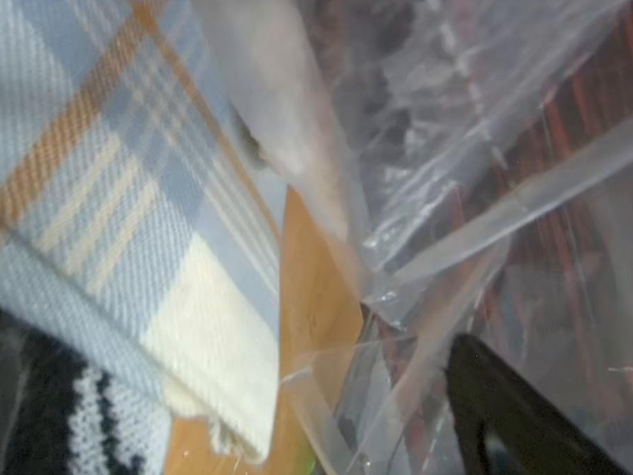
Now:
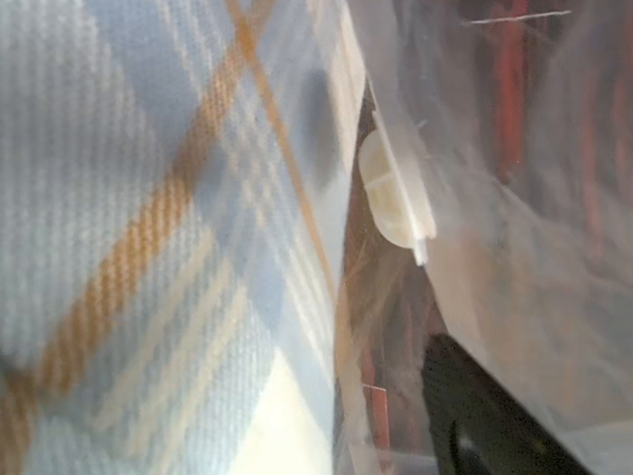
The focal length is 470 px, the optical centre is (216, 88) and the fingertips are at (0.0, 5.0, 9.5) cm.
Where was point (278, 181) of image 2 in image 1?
[189, 119]
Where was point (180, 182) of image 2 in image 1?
[88, 101]
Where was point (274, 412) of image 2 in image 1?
[198, 277]
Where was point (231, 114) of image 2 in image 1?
[133, 64]
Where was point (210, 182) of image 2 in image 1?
[116, 106]
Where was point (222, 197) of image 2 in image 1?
[129, 117]
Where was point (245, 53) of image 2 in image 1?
[145, 25]
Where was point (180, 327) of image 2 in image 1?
[100, 196]
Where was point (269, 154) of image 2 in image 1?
[177, 98]
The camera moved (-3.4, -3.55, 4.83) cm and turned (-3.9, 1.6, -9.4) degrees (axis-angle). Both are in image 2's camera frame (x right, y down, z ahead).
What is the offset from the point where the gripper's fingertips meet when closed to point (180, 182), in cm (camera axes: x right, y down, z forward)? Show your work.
In image 1: (88, 101)
Lens distortion: small
With the camera's turn undone = (88, 101) rotated by (3.9, -1.6, 9.4) degrees = (76, 47)
Disparity in y = 47 - 182 = -135 px
Pixels from centre = 47 - 88 = -41 px
Depth = (focal length * move down - pixels from centre * move ahead) / disparity = (470 * (-3.55) - (-41) * 4.83) / (-135) = (-1668.5 - (-198.03)) / (-135) = -1470.47 / (-135) = 10.9 cm
Right of the camera = (x - centre x) * depth / focal length = (180 - 216) * 10.9 / 470 = -0.8 cm
Down from the camera = (y - centre y) * depth / focal length = (182 - 88) * 10.9 / 470 = 2.2 cm
Offset = (right, down, depth) - fingertips = (-0.8, 2.2, 10.9) - (0.0, 5.0, 9.5) = (-0.8, -2.8, 1.4) cm
Between the fingers? no
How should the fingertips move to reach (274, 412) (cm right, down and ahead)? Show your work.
In image 1: (198, 277)
Lens distortion: small
With the camera's turn undone = (198, 277) rotated by (3.9, -1.6, 9.4) degrees = (158, 235)
Disparity in y = 235 - 412 = -177 px
Pixels from centre = 235 - 88 = 147 px
Depth = (focal length * move down - pixels from centre * move ahead) / disparity = (470 * (-3.55) - 147 * 4.83) / (-177) = (-1668.5 - 710.01) / (-177) = -2378.51 / (-177) = 13.4 cm
Right of the camera ~ 1.7 cm
Down from the camera ~ 8.7 cm
Offset = (right, down, depth) - fingertips = (1.7, 8.7, 13.4) - (0.0, 5.0, 9.5) = (1.7, 3.7, 3.9) cm
Between the fingers? no
